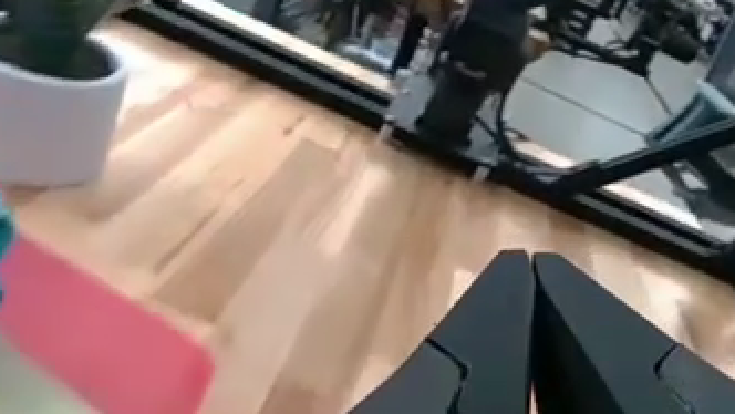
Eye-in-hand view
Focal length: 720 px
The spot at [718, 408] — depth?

Looks like 0.059 m.

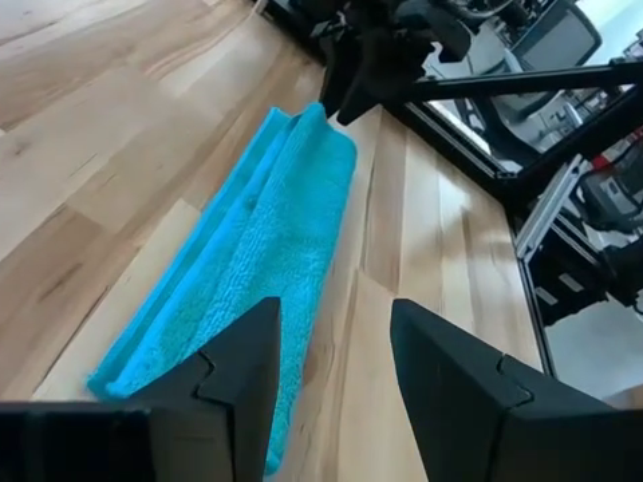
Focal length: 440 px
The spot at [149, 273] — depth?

Looks like 0.224 m.

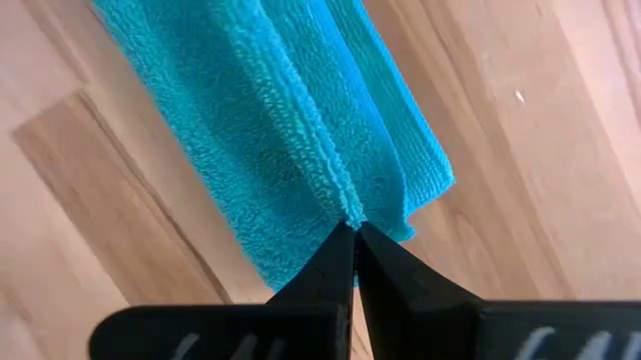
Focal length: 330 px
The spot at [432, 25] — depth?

Looks like 0.127 m.

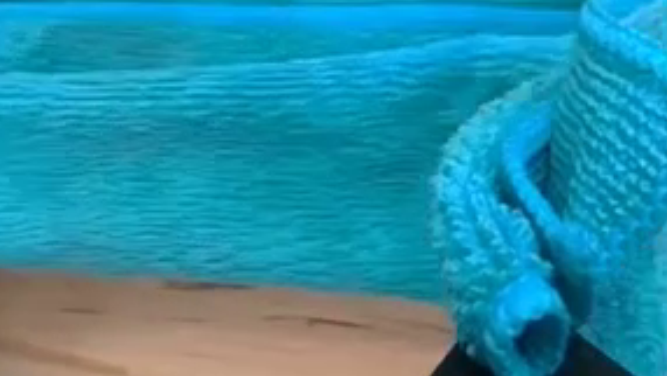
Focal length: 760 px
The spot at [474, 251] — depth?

Looks like 0.096 m.

